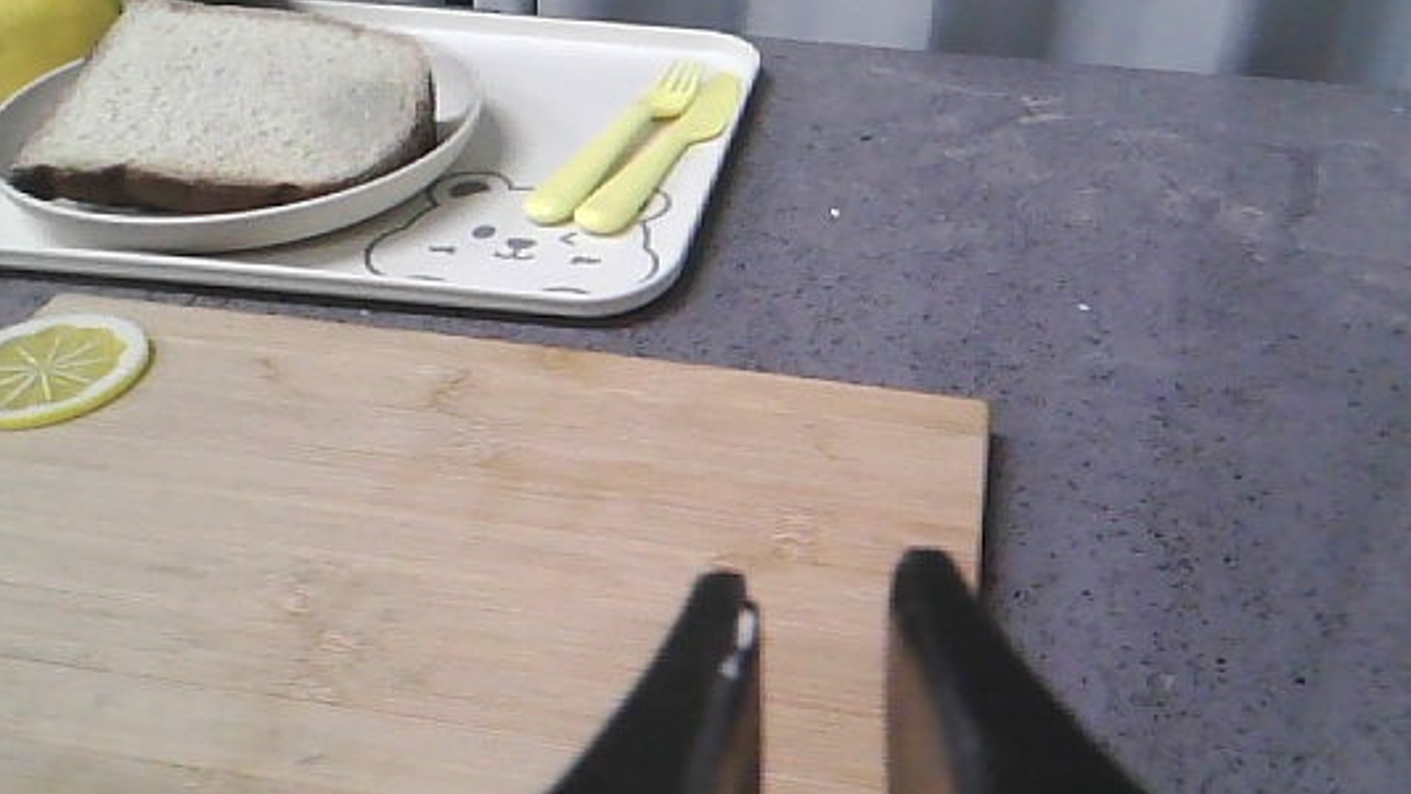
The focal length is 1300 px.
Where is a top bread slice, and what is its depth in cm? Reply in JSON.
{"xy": [202, 109], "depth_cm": 51.4}
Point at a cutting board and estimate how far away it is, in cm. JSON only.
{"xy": [316, 599], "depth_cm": 34.3}
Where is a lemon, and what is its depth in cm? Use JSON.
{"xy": [43, 371], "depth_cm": 41.4}
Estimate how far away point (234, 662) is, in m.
0.325
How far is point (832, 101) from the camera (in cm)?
65.4
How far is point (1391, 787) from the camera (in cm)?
32.4
